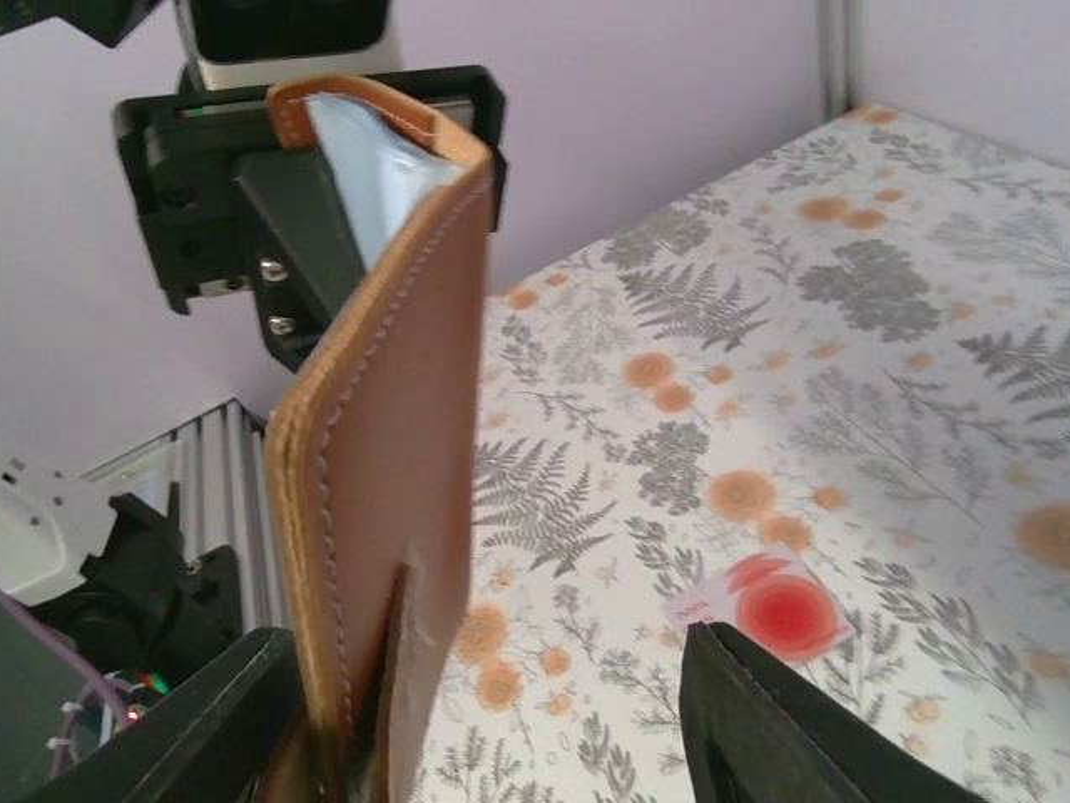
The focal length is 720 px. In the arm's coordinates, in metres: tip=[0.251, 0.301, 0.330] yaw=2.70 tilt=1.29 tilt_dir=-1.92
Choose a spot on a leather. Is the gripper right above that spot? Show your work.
Leather: pixel (392, 609)
Spot straight below the gripper: (500, 663)
Offset right in the picture: about -0.012 m
Offset up in the picture: about 0.005 m
Picture right, in the arm's axes = (cos(yaw), sin(yaw)) = (cos(2.70), sin(2.70)) = (-0.904, 0.427)
Picture up, in the arm's axes = (-sin(yaw), cos(yaw)) = (-0.427, -0.904)
Move = offset right * picture right + offset up * picture up = -0.012 * (-0.904, 0.427) + 0.005 * (-0.427, -0.904) = (0.009, -0.010) m
Goal = tip + move = (0.251, 0.301) + (0.009, -0.010) = (0.260, 0.291) m
Length of the move = sqrt(0.009^2 + (-0.010)^2) = 0.013 m
Lined up (within 0.02 m)? 0.013 < 0.02, so yes
